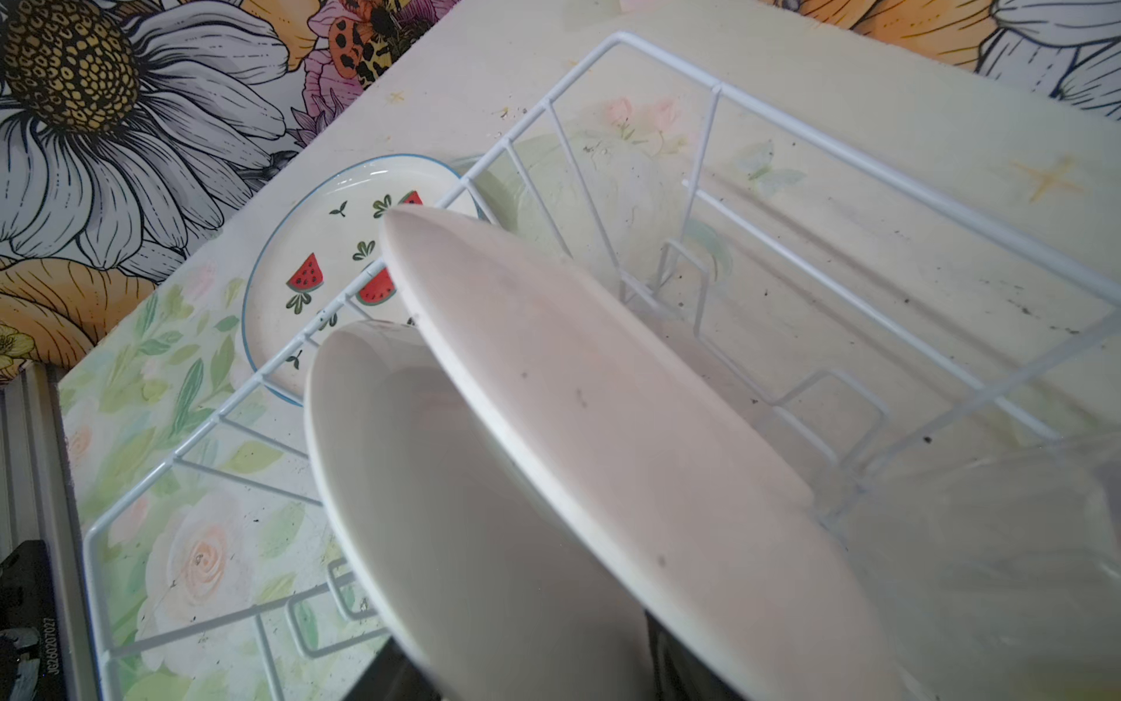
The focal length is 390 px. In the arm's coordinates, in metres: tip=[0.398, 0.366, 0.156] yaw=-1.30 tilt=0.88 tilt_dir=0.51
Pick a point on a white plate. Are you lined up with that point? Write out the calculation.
White plate: pixel (329, 225)
Going straight down, the gripper lands at: (612, 563)
Offset right in the picture ≈ -0.224 m
Offset up in the picture ≈ 0.248 m
Picture right, in the arm's axes = (cos(yaw), sin(yaw)) = (cos(-1.30), sin(-1.30)) = (0.267, -0.964)
Picture up, in the arm's axes = (-sin(yaw), cos(yaw)) = (0.964, 0.267)
Move = offset right * picture right + offset up * picture up = -0.224 * (0.267, -0.964) + 0.248 * (0.964, 0.267) = (0.179, 0.282) m
Target = tip + move = (0.398, 0.366) + (0.179, 0.282) = (0.577, 0.648) m
Length of the move = sqrt(0.179^2 + 0.282^2) = 0.334 m
Lined up (within 0.02 m)? 0.334 >= 0.02, so no
